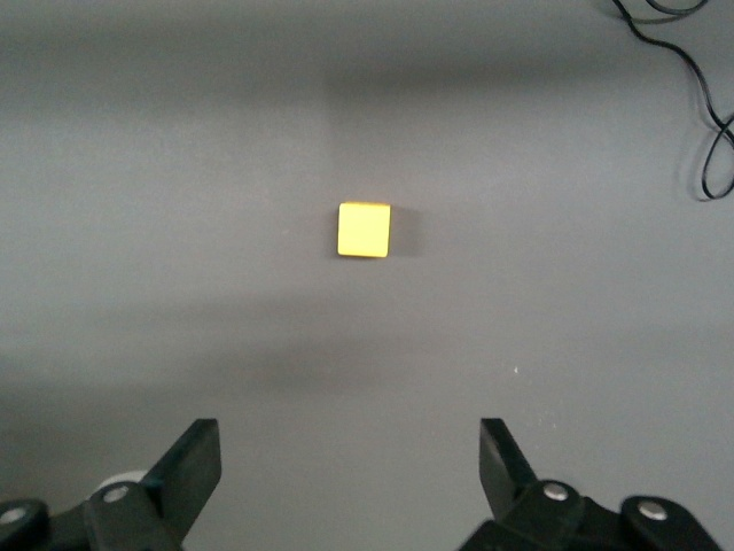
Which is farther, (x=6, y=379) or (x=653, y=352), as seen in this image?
(x=6, y=379)

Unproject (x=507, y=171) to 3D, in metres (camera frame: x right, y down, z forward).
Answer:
(0.146, -0.112, 0.469)

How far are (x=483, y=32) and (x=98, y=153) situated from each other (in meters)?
0.433

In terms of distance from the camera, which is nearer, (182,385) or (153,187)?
(153,187)

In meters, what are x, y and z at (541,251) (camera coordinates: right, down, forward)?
(0.188, -0.028, 0.484)

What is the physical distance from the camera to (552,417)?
523mm

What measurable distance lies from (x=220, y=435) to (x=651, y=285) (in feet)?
1.760

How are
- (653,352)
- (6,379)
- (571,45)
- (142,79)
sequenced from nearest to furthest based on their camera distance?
(571,45)
(142,79)
(653,352)
(6,379)

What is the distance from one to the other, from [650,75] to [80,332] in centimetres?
69.5

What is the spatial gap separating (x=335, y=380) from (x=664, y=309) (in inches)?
15.02

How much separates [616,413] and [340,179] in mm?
420

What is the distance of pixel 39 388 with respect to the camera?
55.2 centimetres

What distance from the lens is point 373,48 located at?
452 millimetres

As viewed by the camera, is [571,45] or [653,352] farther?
[653,352]

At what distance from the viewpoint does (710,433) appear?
51.7cm

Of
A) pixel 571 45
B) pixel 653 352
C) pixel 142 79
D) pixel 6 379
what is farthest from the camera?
pixel 6 379

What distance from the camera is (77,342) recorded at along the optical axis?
537mm

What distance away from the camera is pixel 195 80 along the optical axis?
1.534 ft

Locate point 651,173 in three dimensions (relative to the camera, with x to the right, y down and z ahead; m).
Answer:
(0.296, -0.109, 0.462)

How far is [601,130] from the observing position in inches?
17.95

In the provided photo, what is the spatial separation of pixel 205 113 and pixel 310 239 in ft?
0.572

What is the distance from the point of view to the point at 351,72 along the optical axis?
458mm

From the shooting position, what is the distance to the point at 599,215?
0.473m
